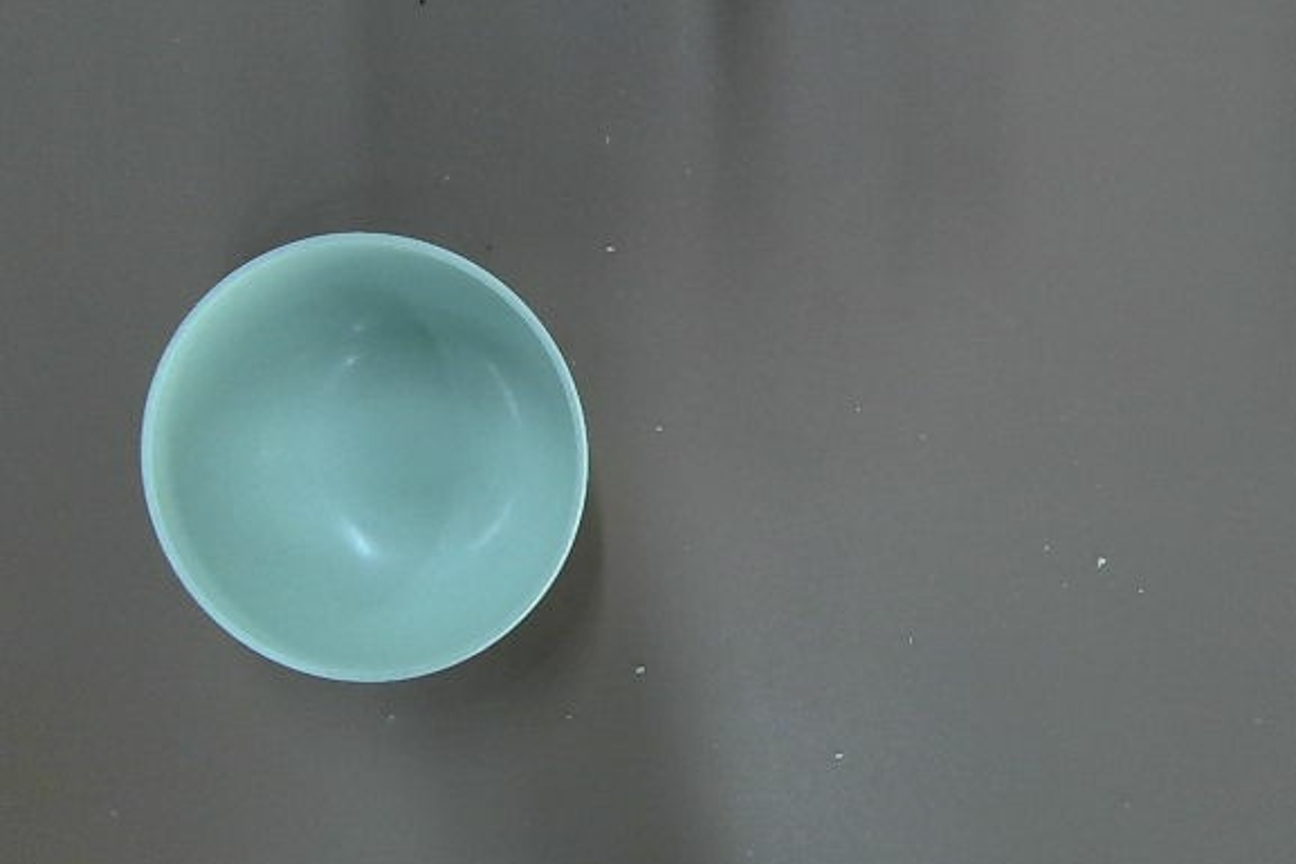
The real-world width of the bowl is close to 13.3 centimeters.
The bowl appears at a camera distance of 36.1 centimeters.
